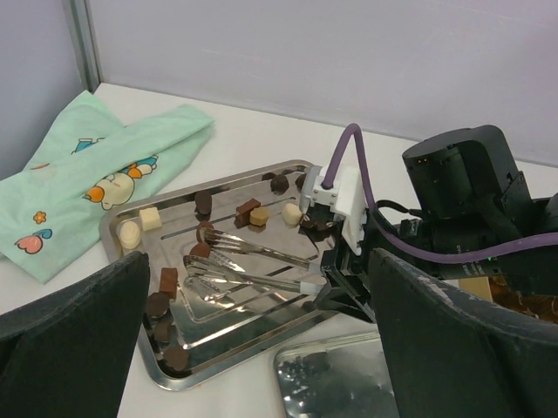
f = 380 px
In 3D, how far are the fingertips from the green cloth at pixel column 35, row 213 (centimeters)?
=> 42.1 centimeters.
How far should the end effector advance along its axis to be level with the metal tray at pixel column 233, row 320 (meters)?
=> 0.102 meters.
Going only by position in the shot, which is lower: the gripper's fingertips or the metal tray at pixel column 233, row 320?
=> The metal tray at pixel column 233, row 320.
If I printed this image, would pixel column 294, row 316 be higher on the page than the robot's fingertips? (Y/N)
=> N.
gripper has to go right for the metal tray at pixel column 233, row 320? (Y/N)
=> N.
